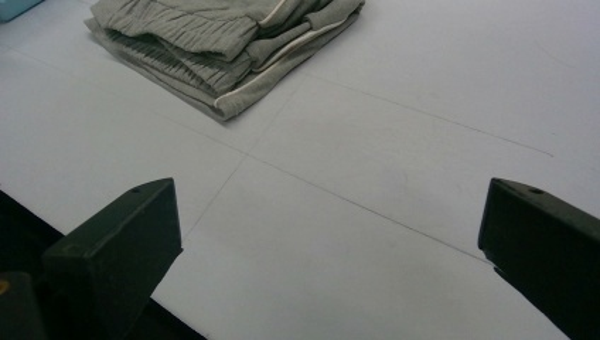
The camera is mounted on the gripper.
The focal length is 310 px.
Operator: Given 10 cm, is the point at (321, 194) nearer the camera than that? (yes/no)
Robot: no
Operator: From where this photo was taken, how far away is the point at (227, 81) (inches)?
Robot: around 9.6 in
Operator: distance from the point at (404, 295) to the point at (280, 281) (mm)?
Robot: around 69 mm
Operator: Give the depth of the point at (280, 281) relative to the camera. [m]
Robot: around 0.178 m
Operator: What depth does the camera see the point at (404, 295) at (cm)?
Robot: around 16.8 cm
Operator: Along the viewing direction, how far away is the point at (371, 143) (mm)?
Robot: around 223 mm
